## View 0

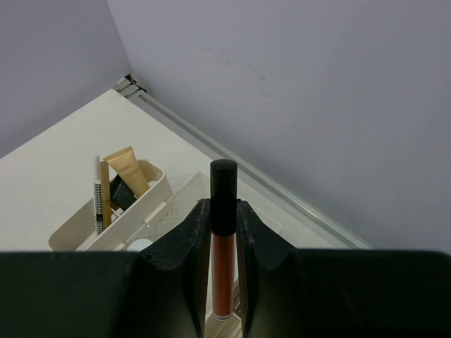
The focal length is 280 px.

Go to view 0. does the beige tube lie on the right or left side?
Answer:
left
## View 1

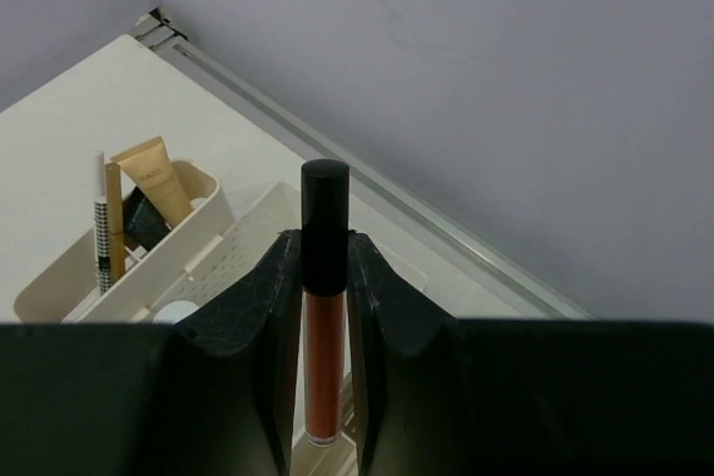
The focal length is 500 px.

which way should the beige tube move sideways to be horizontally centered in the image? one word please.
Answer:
right
